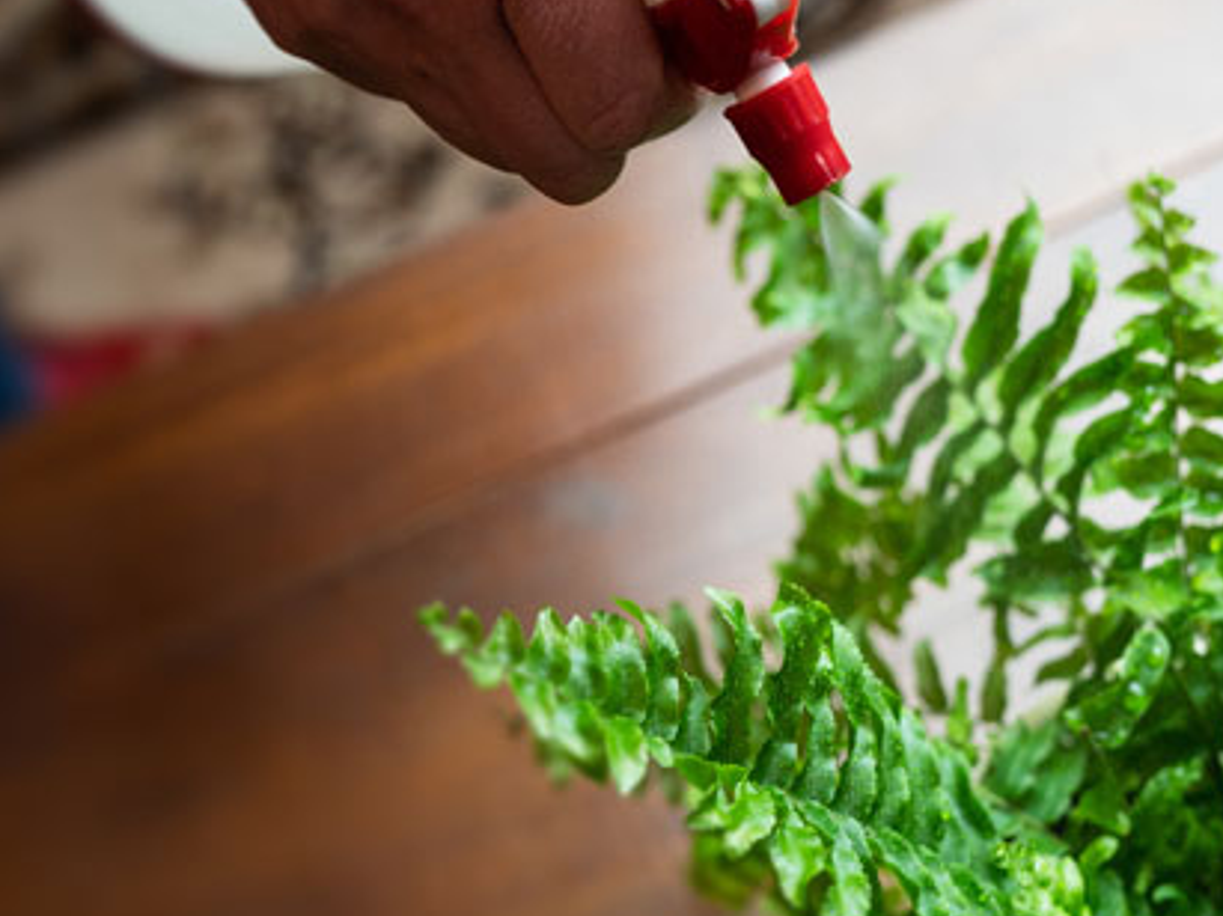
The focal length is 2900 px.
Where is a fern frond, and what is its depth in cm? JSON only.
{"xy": [816, 795], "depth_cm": 59.6}
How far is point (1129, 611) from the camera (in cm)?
64.6
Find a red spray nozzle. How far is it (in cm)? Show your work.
Position in the image: (793, 135)
Edges: (766, 84), (819, 191)
Size in pixels = √((819 − 766)² + (191 − 84)²) = 119 px
Actual size ≈ 2.3 cm
Distance = focal length × actual size / size in pixels = 2900 × 2.3 / 119 = 56.1 cm
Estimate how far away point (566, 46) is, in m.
0.569
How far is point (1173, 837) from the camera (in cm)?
65.3
